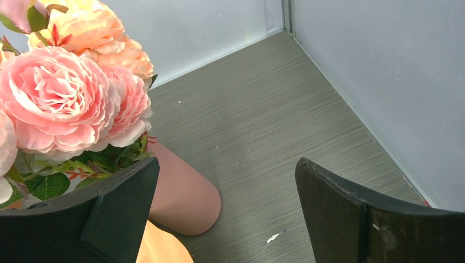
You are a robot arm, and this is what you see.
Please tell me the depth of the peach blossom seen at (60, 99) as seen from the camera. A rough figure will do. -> 15 cm.
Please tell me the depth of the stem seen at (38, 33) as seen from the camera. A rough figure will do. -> 17 cm.
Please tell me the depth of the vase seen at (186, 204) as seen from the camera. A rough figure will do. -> 39 cm.
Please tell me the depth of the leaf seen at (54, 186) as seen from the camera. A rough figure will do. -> 19 cm.
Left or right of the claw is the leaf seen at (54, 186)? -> Left.
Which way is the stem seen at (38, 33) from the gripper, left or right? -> Left.
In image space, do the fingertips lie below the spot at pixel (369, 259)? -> No.
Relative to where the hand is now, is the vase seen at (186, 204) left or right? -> Left.
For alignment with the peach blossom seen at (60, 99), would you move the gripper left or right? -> Left.
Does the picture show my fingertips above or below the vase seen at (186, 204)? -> Above.
